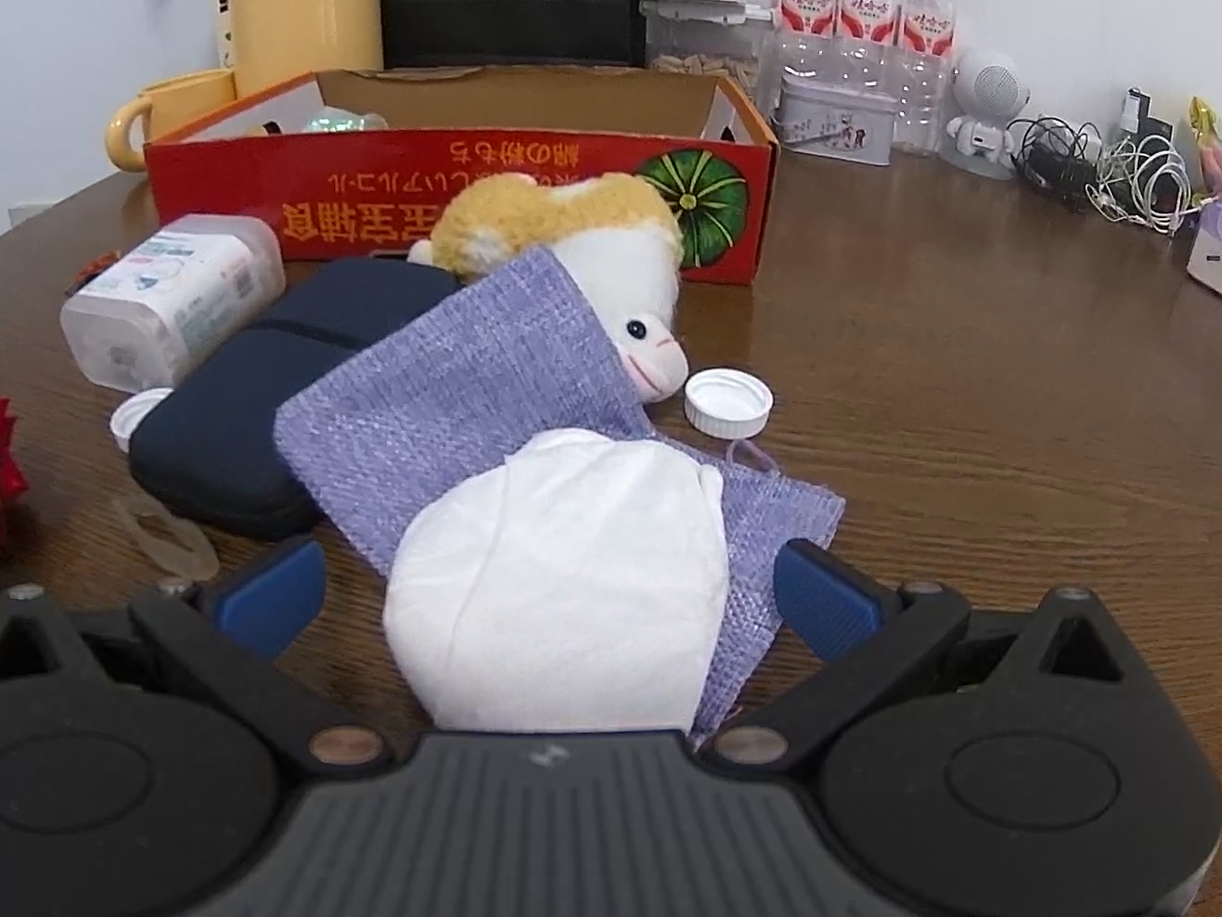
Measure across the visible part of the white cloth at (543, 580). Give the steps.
True size ≈ 8.0 cm
Endpoints: (389, 580), (727, 580)
Size in pixels = 727 − 389 = 338 px
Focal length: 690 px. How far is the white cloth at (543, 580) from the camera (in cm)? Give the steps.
Depth = focal length × true size / size in pixels = 690 × 8.0 / 338 = 16.3 cm
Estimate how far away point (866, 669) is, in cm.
6.7
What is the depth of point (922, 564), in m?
0.178
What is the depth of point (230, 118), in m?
0.396
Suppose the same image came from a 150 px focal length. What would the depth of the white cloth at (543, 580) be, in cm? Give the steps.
Depth = focal length × true size / size in pixels = 150 × 8.0 / 338 = 3.6 cm
